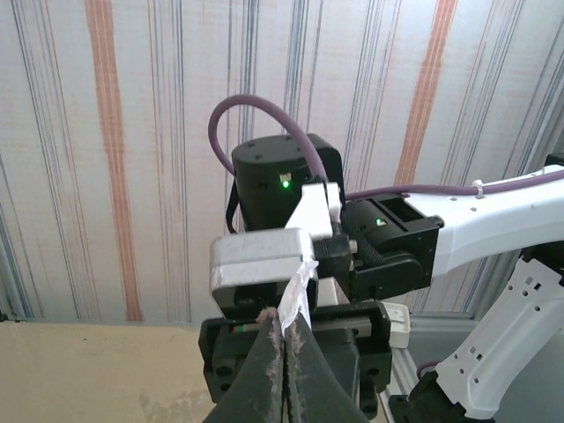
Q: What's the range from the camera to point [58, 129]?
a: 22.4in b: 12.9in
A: a
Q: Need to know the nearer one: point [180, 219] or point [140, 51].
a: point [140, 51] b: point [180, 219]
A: a
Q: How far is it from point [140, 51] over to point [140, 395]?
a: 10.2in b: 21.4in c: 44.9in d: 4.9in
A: b
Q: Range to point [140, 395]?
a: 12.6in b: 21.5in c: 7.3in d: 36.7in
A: b
